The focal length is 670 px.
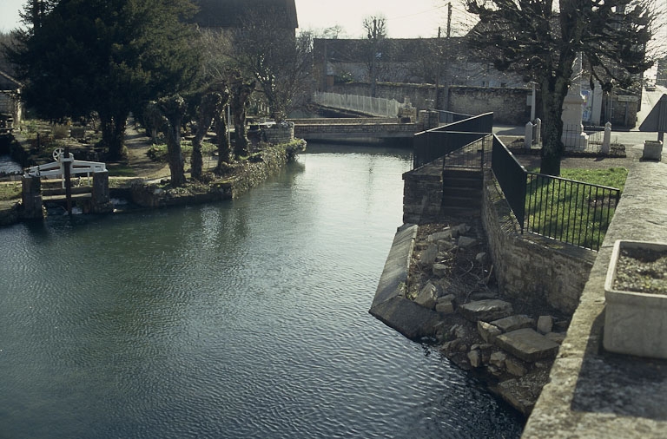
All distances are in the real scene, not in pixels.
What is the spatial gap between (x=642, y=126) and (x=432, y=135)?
6015 millimetres

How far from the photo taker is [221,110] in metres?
25.0

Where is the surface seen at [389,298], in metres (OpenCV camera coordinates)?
(1.09, 1.54, 12.94)

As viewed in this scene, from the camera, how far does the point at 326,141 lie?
4312 cm

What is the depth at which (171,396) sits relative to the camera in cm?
975

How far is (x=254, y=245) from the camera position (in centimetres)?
1792

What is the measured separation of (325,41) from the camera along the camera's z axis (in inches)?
2653

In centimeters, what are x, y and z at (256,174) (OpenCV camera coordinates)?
(-316, -184, 2738)

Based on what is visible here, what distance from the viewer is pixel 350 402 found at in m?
9.55

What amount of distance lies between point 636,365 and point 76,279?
502 inches

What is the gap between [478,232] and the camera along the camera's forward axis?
651 inches

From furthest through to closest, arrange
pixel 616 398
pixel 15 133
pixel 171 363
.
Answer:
pixel 15 133 → pixel 171 363 → pixel 616 398

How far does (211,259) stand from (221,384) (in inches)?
276

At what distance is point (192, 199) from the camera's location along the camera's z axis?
898 inches

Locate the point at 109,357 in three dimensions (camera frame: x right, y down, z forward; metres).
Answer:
(-3.71, 2.30, 11.06)

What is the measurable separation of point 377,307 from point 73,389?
5656 millimetres

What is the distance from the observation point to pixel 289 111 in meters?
54.9

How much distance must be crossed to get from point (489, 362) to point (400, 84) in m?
46.2

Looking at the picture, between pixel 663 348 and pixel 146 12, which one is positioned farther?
pixel 146 12

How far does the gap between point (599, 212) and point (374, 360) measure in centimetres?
518

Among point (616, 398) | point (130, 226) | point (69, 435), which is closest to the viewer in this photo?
point (616, 398)

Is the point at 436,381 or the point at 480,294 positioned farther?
the point at 480,294
